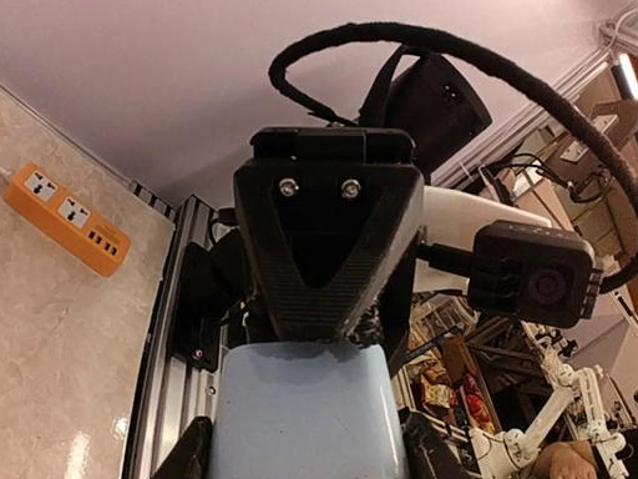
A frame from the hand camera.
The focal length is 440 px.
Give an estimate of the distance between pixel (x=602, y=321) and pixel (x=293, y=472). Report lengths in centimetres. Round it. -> About 437 cm apart.
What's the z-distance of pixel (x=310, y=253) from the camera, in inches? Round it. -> It's about 6 in away.
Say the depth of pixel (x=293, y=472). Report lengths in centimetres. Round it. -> Looks like 8 cm.
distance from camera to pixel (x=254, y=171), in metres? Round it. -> It's about 0.14 m away.
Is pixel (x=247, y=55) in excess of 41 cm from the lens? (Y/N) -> Y.
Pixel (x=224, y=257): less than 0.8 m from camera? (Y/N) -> Y.
